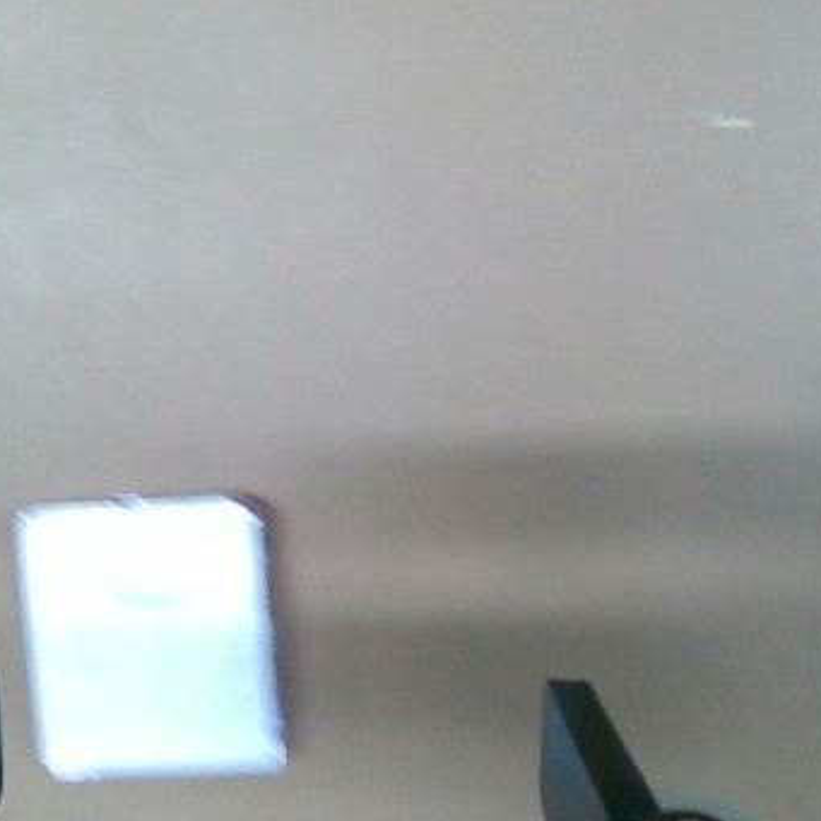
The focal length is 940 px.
[request] Could you estimate how far the white phone at pixel (150, 632) is from the fingertips of the gripper, in centimeters?
[reply] 14.6
